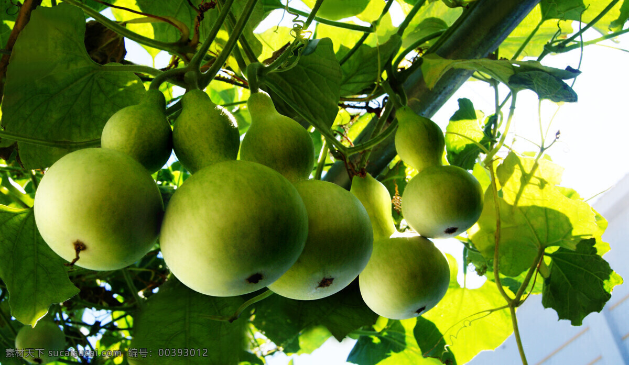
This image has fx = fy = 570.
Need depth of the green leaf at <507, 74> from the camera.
Estimated at 0.58m.
